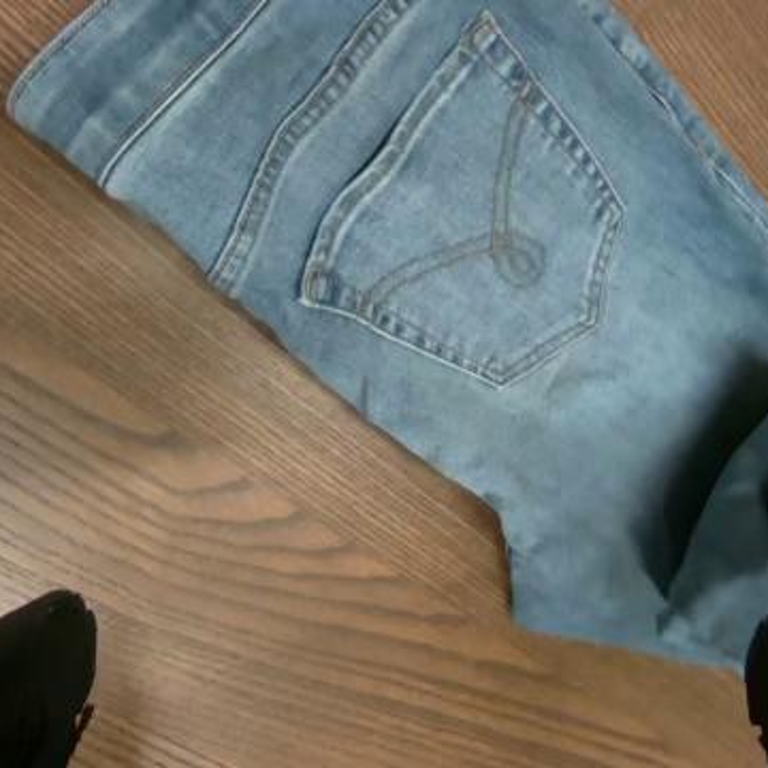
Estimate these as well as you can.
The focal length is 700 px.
sideways move needed to align with the denim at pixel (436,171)? Answer in cm.
right by 0.4 cm
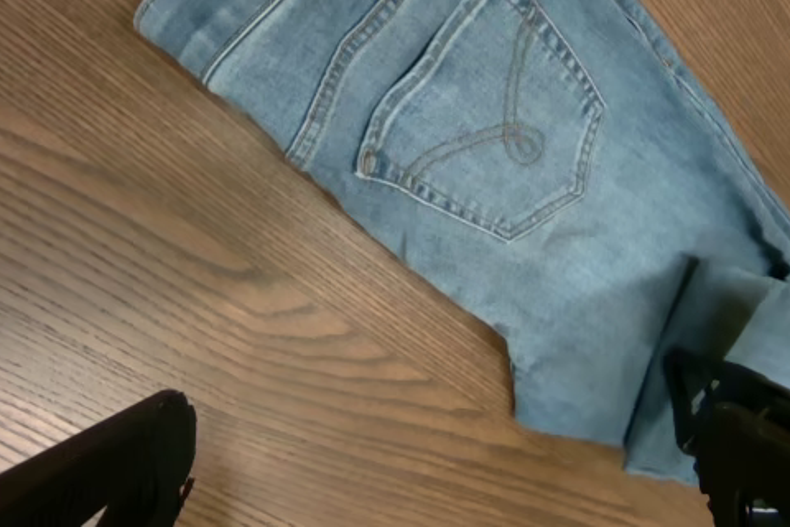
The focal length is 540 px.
sideways move needed to align with the back pocket? Answer in cm.
right by 2.0 cm
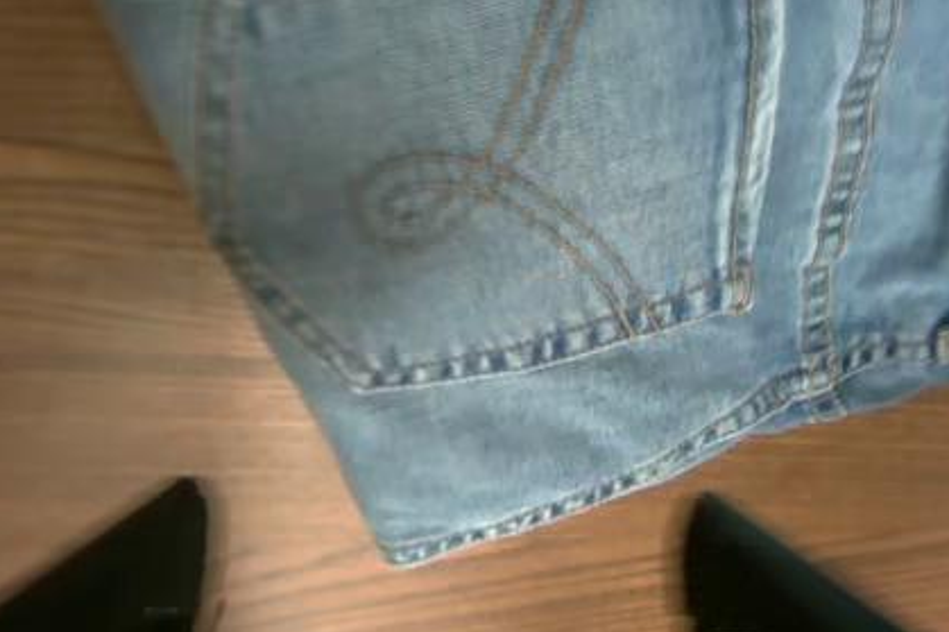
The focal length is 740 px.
sideways move needed to align with the back pocket? Answer in cm.
right by 1.1 cm
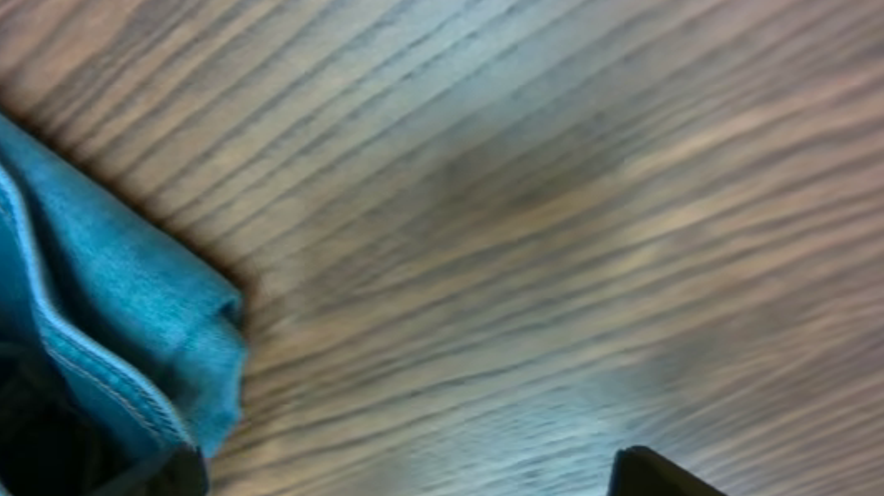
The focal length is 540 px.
sideways move needed to align with the denim?
1: left by 8.4 cm 2: right by 8.4 cm
1
